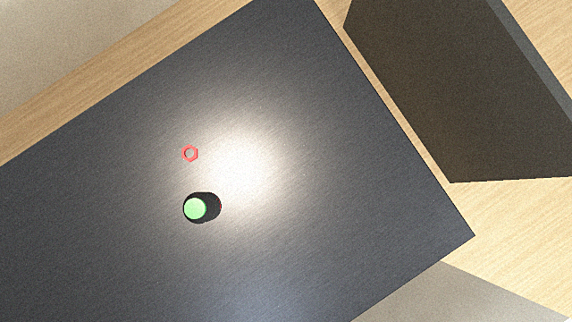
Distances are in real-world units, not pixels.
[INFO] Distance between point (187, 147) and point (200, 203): 6.0 inches
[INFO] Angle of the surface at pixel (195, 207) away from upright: 90°
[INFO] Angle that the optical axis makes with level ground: 87°
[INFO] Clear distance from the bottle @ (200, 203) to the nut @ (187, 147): 2.1 inches
